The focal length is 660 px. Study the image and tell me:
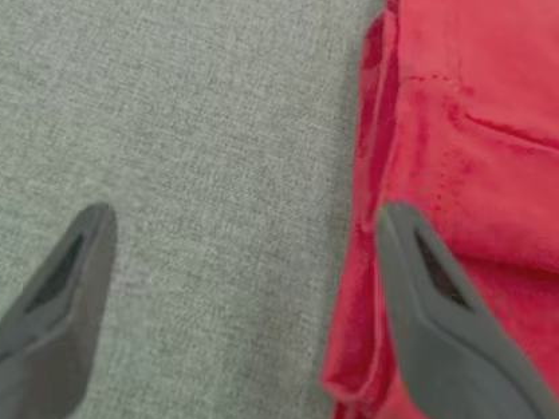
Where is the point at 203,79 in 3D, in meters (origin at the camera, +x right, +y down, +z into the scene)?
(-0.020, -0.033, 0.162)

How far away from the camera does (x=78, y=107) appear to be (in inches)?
5.85

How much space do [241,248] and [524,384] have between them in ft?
0.254

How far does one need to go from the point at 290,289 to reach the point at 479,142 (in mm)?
55

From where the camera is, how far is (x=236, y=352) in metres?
0.133

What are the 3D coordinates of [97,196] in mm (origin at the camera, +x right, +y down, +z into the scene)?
(-40, -3, 139)

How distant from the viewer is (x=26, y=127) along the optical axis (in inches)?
5.59

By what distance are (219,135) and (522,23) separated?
0.317 ft

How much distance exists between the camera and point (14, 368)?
72 millimetres

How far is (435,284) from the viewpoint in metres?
0.090

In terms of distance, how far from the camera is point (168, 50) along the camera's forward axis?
16.4 cm

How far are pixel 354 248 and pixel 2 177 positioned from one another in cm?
7.8

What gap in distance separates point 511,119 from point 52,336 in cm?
12.4

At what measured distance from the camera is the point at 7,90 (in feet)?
0.477

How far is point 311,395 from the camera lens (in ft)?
0.438

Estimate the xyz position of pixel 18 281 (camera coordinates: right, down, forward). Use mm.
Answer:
(-52, 14, 127)

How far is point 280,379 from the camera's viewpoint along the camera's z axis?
0.133 meters
